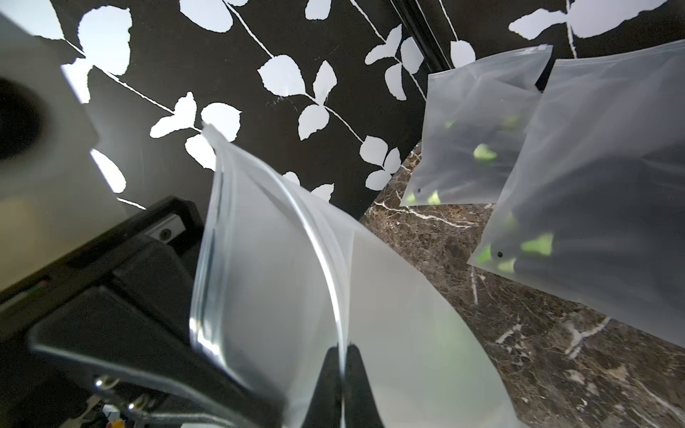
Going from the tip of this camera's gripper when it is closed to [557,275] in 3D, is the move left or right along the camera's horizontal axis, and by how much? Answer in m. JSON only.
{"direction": "right", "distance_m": 0.268}

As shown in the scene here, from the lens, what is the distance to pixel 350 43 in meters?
0.549

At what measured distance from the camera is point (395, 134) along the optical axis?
67.9 cm

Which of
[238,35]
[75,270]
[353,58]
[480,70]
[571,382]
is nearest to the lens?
[75,270]

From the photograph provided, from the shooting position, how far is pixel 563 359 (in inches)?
11.05

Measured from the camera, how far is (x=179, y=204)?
0.132 metres

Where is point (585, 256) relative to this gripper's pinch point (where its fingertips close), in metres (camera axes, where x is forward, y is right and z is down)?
(0.178, 0.281, -0.012)

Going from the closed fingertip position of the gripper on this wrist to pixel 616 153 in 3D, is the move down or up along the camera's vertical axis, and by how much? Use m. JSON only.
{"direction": "up", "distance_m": 0.120}

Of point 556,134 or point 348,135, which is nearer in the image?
point 556,134

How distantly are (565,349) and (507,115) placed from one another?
355mm

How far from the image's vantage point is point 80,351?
7.5cm

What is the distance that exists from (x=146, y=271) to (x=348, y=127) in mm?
589

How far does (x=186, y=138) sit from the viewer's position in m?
0.504

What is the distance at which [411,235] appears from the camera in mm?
521

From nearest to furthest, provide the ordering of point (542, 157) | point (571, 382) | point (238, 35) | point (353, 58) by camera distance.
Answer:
point (571, 382)
point (542, 157)
point (238, 35)
point (353, 58)

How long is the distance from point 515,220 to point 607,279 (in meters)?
0.114

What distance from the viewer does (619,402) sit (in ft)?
0.789

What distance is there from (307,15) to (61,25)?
1.342 feet

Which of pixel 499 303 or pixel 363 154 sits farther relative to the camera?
pixel 363 154

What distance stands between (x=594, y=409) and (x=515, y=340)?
8.4 cm

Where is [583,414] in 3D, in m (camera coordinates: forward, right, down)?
(0.252, 0.258, 0.191)

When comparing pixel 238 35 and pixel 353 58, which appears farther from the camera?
pixel 353 58

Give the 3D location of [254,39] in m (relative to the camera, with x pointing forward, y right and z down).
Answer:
(0.482, -0.169, -0.339)

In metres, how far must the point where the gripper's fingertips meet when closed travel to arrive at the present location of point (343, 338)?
0.012

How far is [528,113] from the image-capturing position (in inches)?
16.28

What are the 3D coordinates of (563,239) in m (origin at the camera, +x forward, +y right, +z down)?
(0.291, 0.273, 0.022)

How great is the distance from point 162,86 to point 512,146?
2.112ft
